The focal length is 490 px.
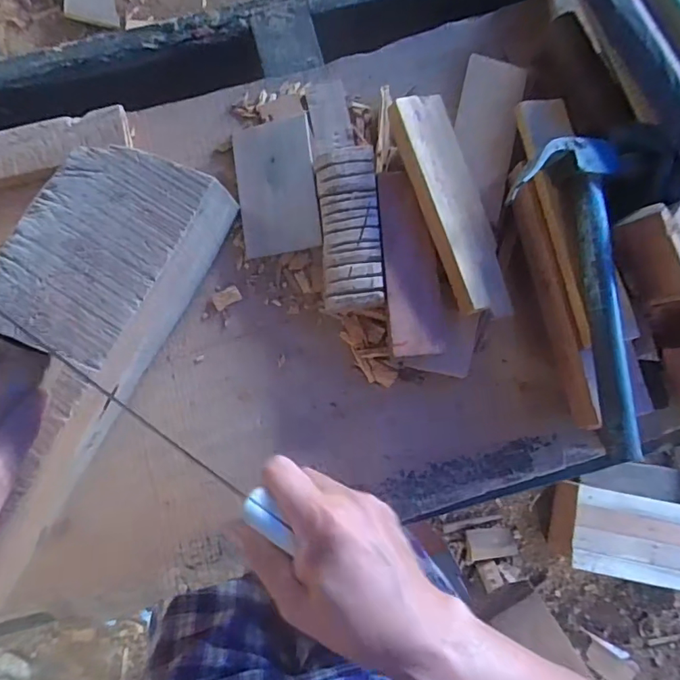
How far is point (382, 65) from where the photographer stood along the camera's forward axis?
1.543 ft

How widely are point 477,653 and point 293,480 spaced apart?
131mm

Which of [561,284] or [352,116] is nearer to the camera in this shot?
[561,284]

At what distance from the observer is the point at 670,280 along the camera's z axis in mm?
357

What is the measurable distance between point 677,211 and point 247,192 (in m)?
0.333

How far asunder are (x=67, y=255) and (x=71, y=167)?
0.215 feet

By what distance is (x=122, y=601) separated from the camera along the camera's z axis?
0.385 meters

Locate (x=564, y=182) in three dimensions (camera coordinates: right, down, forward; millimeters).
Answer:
(175, -122, 381)

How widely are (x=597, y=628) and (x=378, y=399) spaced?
939 millimetres

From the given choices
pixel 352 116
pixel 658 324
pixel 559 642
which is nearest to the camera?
pixel 658 324

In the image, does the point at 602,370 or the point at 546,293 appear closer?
the point at 602,370

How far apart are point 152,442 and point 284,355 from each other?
12.8 cm

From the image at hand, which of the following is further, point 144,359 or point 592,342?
point 144,359

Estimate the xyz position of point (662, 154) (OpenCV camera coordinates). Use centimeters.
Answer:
(24.3, -14.0, 37.0)

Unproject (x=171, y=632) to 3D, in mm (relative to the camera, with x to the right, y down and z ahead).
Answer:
(-176, 306, 513)

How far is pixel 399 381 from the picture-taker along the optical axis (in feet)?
1.344

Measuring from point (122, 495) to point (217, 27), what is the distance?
0.450m

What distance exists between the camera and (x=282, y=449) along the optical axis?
15.98 inches

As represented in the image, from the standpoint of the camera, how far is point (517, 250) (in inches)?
16.49

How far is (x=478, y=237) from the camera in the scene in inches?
15.40

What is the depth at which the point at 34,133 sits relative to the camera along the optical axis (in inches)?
17.22

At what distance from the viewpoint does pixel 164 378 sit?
41.4 cm

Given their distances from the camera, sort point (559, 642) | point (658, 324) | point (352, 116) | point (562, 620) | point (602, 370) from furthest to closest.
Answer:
1. point (562, 620)
2. point (559, 642)
3. point (352, 116)
4. point (658, 324)
5. point (602, 370)
